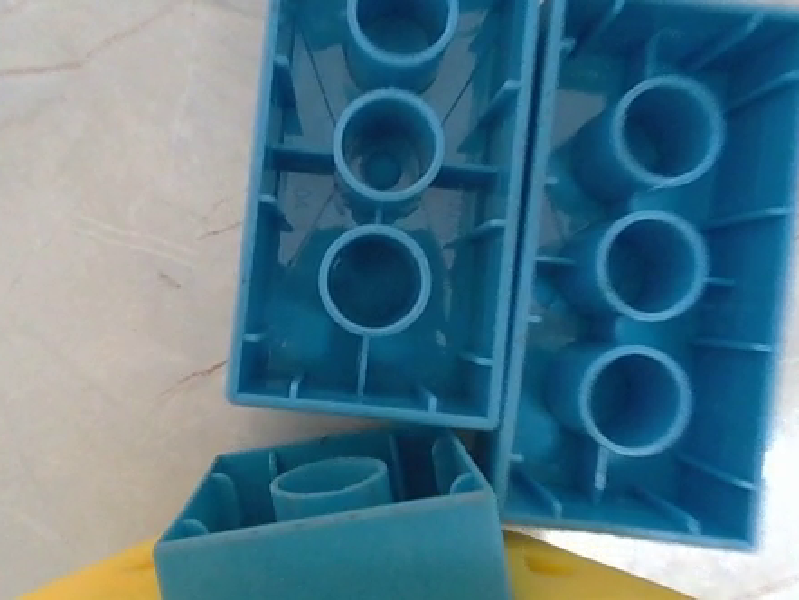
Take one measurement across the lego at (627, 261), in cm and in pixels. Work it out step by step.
True size ≈ 3.1 cm
Opposite edges: (520, 248), (787, 282)
Size in pixels = √((787 - 520)² + (282 - 248)²) = 269 px
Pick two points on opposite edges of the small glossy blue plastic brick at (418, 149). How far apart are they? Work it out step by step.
True size ≈ 3.0 cm
Opposite edges: (256, 132), (524, 160)
Size in pixels = √((524 - 256)² + (160 - 132)²) = 269 px
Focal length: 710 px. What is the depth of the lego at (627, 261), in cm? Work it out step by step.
Distance from the camera = focal length · true size / size in pixels = 710 · 3.1 / 269 = 8.2 cm
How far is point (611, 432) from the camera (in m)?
0.087
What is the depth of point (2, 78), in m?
0.104
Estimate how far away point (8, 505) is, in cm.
10.4
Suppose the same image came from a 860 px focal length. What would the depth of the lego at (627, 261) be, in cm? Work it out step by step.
Distance from the camera = focal length · true size / size in pixels = 860 · 3.1 / 269 = 9.9 cm
